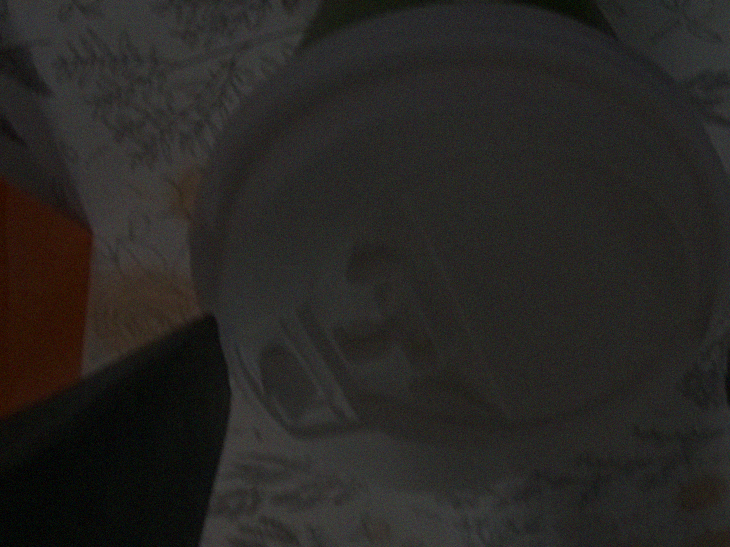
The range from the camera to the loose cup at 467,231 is 0.137m.
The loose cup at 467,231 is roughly 0.083m across.
